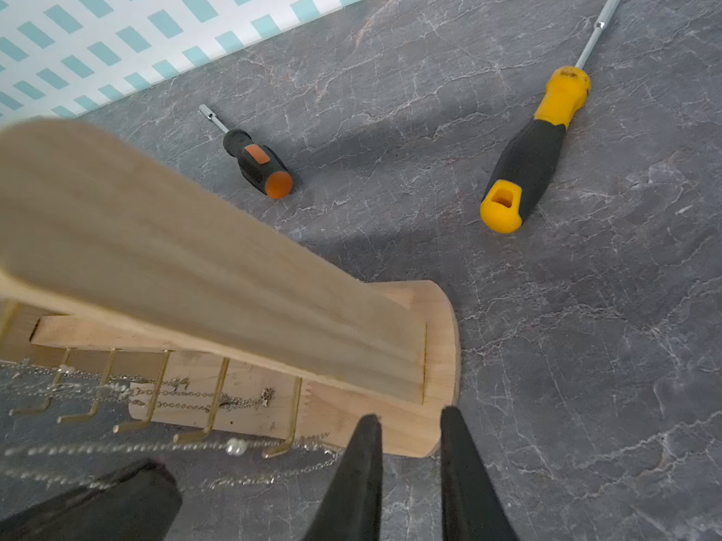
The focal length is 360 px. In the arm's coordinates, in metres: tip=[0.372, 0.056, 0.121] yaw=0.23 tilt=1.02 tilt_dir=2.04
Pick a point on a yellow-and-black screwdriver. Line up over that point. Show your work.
Yellow-and-black screwdriver: pixel (525, 166)
Where the gripper would land: (489, 450)
Error right in the image ≈ 0.041 m
Error up in the image ≈ 0.136 m
Image right, in the arm's axes = (cos(yaw), sin(yaw)) = (cos(0.23), sin(0.23)) = (0.974, 0.228)
Image up, in the arm's axes = (-sin(yaw), cos(yaw)) = (-0.228, 0.974)
Move = error right × image right + error up × image up = 0.041 × (0.974, 0.228) + 0.136 × (-0.228, 0.974) = (0.009, 0.142) m
Goal = tip + move = (0.372, 0.056) + (0.009, 0.142) = (0.381, 0.198) m
Distance to move = √(0.009² + 0.142²) = 0.142 m
Lined up before the move (within 0.02 m)? 0.142 ≥ 0.02, so no
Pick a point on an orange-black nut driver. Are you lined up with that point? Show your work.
Orange-black nut driver: pixel (262, 168)
Where the gripper would land: (489, 450)
Error right in the image ≈ -0.159 m
Error up in the image ≈ 0.189 m
Image right, in the arm's axes = (cos(yaw), sin(yaw)) = (cos(0.23), sin(0.23)) = (0.974, 0.228)
Image up, in the arm's axes = (-sin(yaw), cos(yaw)) = (-0.228, 0.974)
Move = error right × image right + error up × image up = -0.159 × (0.974, 0.228) + 0.189 × (-0.228, 0.974) = (-0.198, 0.148) m
Goal = tip + move = (0.372, 0.056) + (-0.198, 0.148) = (0.174, 0.204) m
Distance to move = √((-0.198)² + 0.148²) = 0.247 m
Lined up (within 0.02 m)? 0.247 ≥ 0.02, so no
